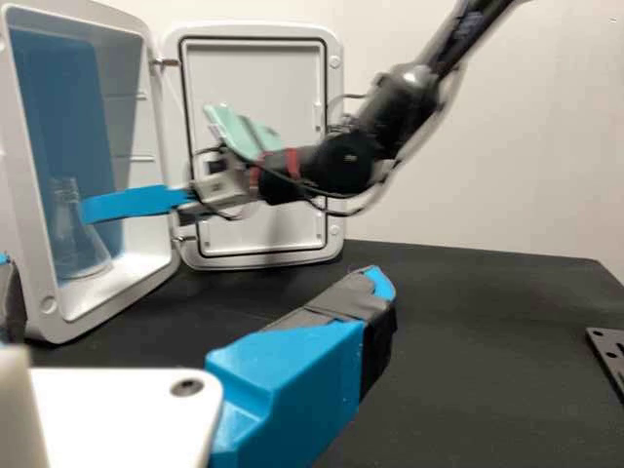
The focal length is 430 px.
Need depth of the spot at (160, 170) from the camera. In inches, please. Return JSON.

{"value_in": 25.0}

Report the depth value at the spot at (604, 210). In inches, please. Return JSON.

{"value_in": 29.0}

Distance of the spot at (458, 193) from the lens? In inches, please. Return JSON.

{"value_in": 30.7}

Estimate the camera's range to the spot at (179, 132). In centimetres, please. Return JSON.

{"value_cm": 63.2}

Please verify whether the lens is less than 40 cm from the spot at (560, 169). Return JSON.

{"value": false}

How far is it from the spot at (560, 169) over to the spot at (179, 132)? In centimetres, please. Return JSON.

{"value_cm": 61.2}

